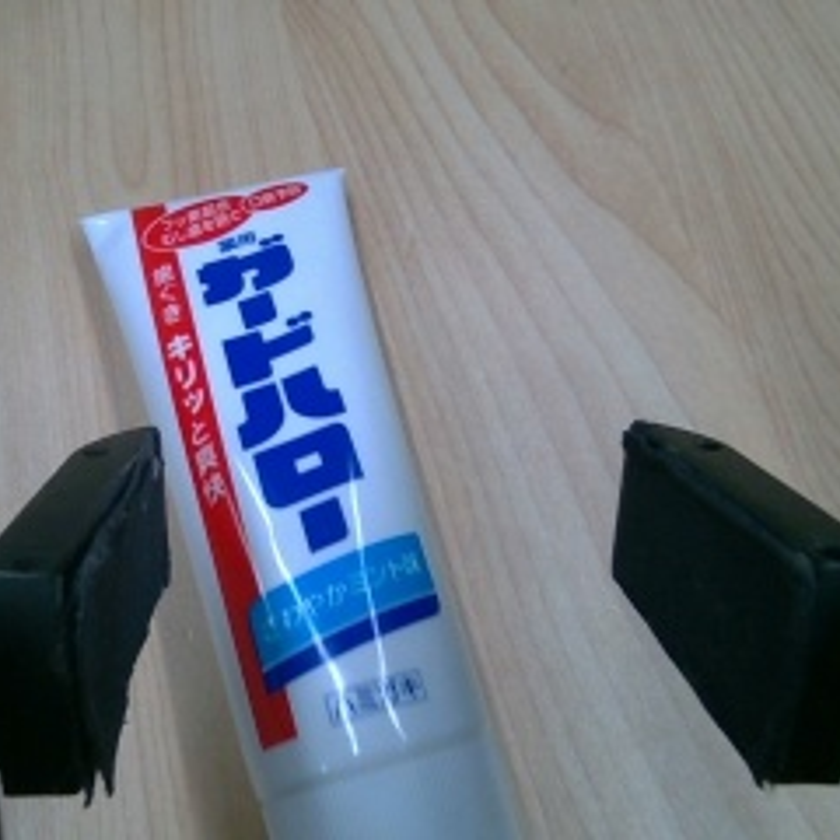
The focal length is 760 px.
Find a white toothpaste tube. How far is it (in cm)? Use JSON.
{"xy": [232, 274], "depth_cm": 15.5}
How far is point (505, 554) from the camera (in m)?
0.159
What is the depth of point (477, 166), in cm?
19.6
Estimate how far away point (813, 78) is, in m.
0.217
